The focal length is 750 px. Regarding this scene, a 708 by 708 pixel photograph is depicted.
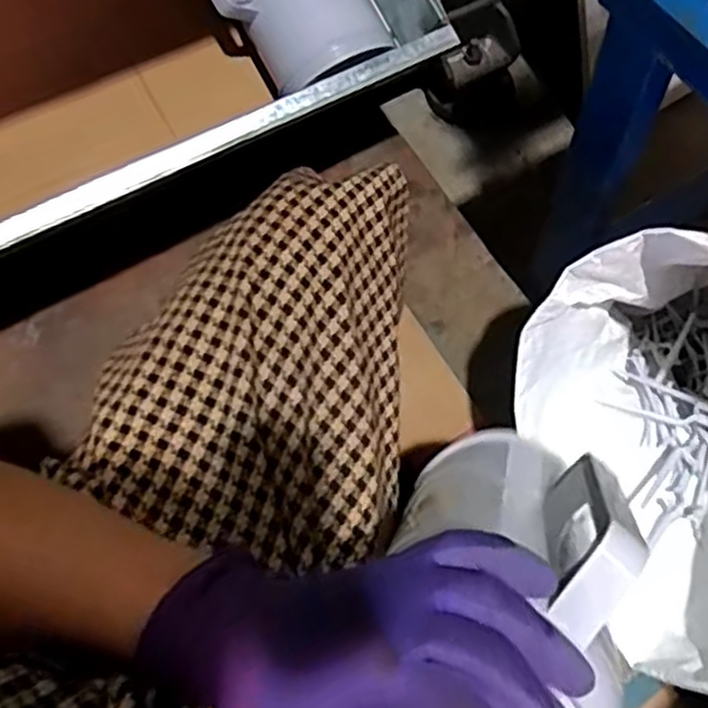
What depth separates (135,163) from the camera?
772 mm

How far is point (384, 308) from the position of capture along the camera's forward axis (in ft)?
1.899

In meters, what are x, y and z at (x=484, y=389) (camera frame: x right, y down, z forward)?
(0.160, 0.038, 0.921)

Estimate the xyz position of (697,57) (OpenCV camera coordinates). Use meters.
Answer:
(0.246, -0.211, 0.492)

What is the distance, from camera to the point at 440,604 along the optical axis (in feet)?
1.117

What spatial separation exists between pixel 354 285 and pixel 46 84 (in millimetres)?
600

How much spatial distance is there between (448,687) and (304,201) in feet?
1.129

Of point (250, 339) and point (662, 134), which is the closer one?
point (250, 339)

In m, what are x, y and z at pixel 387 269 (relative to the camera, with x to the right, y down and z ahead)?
(0.028, -0.068, 0.585)

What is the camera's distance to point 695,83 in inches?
19.80

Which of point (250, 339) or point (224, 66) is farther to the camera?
point (224, 66)

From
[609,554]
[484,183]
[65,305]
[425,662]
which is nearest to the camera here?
[425,662]

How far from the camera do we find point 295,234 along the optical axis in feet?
1.750

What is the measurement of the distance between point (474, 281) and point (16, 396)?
0.592 meters

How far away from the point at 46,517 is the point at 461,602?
20.3 centimetres

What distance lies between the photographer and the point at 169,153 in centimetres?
78.2

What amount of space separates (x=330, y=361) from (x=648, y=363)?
449 millimetres

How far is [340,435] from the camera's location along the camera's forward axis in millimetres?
525

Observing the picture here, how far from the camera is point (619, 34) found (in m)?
0.540

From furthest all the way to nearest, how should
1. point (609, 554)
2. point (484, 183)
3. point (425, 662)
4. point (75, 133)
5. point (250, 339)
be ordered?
1. point (484, 183)
2. point (75, 133)
3. point (250, 339)
4. point (609, 554)
5. point (425, 662)

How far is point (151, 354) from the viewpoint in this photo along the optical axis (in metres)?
0.517

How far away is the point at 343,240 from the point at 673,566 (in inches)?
18.10

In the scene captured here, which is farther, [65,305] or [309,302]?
[65,305]
